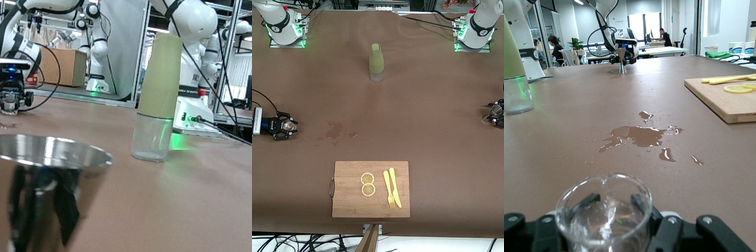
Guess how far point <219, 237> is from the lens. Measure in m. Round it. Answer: 0.37
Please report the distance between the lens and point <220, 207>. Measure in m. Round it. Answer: 0.47
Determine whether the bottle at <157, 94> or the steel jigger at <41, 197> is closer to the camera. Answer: steel jigger
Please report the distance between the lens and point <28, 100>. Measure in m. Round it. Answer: 1.04
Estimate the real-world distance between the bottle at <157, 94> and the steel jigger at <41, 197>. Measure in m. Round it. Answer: 0.59
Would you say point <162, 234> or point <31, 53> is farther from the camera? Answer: point <31, 53>
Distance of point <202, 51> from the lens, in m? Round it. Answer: 1.24
